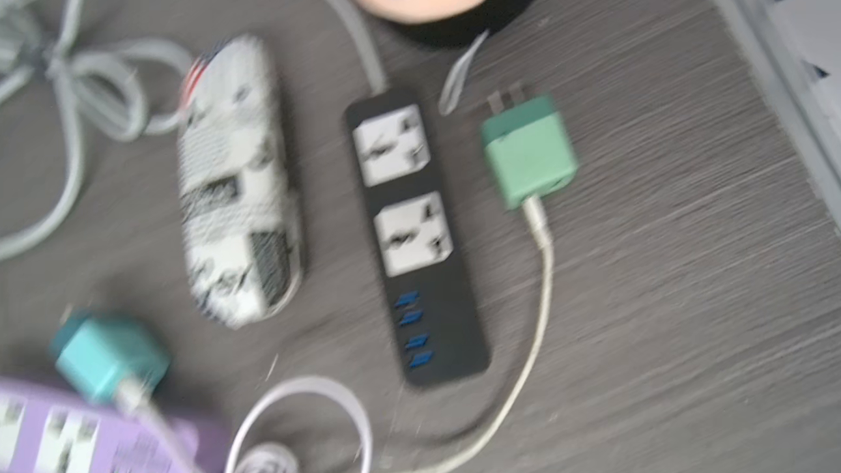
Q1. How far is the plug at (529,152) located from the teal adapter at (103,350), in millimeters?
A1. 258 mm.

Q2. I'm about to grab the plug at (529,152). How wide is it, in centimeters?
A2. 4.5 cm.

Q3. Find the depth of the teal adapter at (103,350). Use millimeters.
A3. 242 mm.

